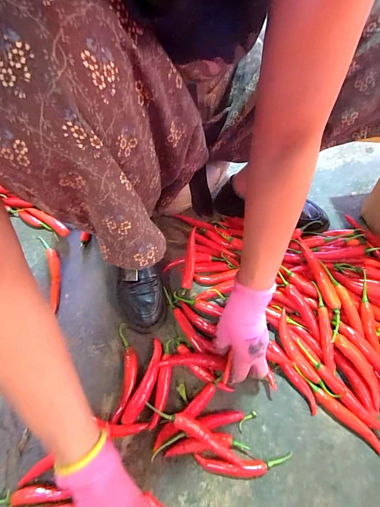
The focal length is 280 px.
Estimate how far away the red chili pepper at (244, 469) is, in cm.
39.9
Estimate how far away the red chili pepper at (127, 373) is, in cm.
47.1
